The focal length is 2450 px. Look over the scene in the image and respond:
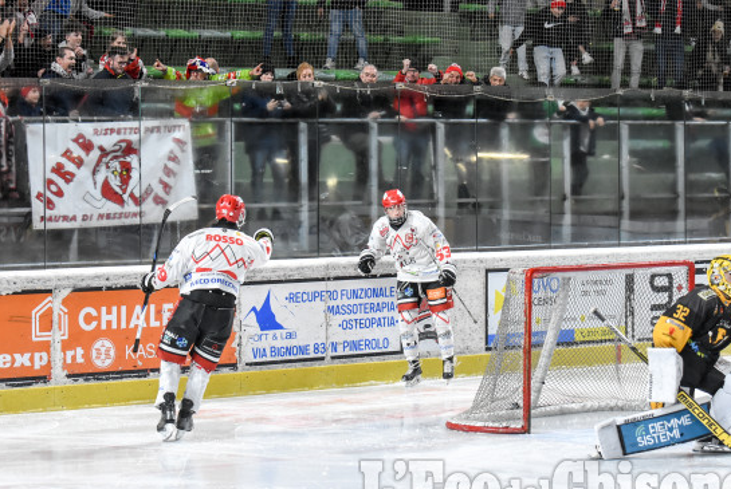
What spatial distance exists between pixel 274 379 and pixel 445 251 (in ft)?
5.07

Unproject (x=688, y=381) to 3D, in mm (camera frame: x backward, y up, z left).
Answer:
(-13206, -737, -1741)

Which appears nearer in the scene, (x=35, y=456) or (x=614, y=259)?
(x=35, y=456)

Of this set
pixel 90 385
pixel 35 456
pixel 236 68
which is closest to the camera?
pixel 35 456

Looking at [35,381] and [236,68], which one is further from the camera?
[236,68]

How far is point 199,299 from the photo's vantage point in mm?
14470

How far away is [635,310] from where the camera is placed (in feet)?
54.6

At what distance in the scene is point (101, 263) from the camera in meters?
16.9

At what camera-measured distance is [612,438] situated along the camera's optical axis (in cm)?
1305

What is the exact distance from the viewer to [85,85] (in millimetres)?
16948

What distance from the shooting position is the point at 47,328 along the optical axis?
1614 centimetres

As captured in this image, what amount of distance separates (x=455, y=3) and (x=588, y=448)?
26.3 feet

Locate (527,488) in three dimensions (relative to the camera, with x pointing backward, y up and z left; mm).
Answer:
(-12102, -1204, -801)

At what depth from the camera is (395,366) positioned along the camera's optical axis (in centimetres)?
1865

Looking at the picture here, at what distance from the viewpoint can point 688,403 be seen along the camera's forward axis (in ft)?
43.1

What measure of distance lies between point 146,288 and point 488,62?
7.04 m

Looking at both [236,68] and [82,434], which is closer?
[82,434]

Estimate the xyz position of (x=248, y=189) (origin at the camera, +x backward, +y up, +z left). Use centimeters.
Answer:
(-1795, 40, 85)

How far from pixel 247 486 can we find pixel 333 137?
6703 mm

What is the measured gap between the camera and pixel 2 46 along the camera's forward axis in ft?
55.9

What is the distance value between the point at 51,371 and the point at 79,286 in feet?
1.99

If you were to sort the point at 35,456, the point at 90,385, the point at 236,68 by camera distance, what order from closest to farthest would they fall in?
the point at 35,456, the point at 90,385, the point at 236,68

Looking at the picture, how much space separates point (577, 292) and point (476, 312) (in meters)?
3.57
